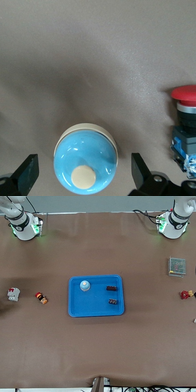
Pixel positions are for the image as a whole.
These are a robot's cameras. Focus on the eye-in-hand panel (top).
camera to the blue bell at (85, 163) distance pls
approximately 12.7 centimeters
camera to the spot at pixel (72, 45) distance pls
approximately 14.8 centimeters
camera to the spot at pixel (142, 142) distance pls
approximately 16.2 centimeters
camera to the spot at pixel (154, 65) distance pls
approximately 14.9 centimeters
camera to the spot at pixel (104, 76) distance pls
approximately 15.2 centimeters
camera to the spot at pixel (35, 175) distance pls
approximately 14.0 centimeters
